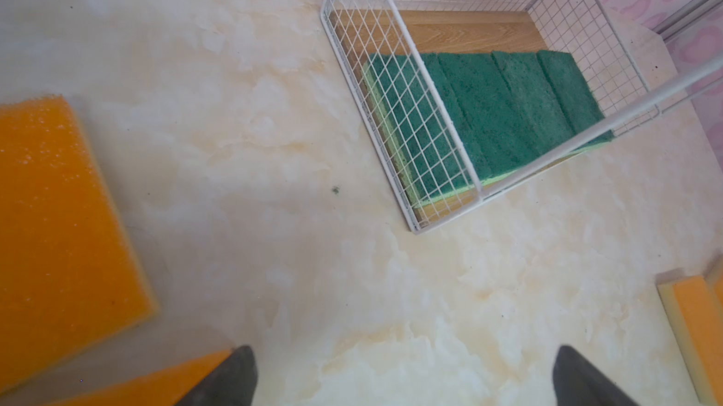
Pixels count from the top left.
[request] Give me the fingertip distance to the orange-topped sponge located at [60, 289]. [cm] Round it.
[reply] 16 cm.
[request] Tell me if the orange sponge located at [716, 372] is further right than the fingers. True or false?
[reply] True.
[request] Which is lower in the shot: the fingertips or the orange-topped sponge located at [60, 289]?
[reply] The fingertips.
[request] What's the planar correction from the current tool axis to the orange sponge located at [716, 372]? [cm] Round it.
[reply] 34 cm to the right and 22 cm down.
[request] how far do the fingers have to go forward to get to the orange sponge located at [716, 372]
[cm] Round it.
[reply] 14 cm.
